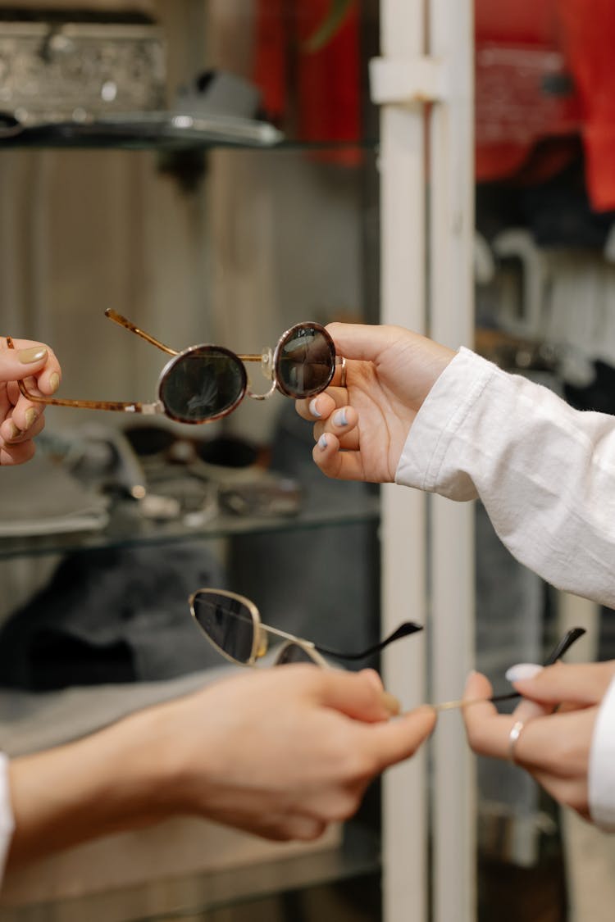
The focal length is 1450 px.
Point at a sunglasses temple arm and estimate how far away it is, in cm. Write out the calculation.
Location: (516, 694)
Opposite edges: (436, 709), (585, 632)
Size in pixels = √((585 − 436)² + (709 − 632)²) = 168 px
True size ≈ 8.8 cm
Depth = focal length × true size / size in pixels = 1450 × 8.8 / 168 = 76.0 cm
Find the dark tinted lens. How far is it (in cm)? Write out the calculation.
Location: (202, 384)
Opposite edges: (162, 403), (243, 365)
Size in pixels = √((243 − 162)² + (403 − 365)²) = 89 px
True size ≈ 4.7 cm
Depth = focal length × true size / size in pixels = 1450 × 4.7 / 89 = 76.6 cm
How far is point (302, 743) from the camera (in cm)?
64.4
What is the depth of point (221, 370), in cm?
77.3
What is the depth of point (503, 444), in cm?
79.5
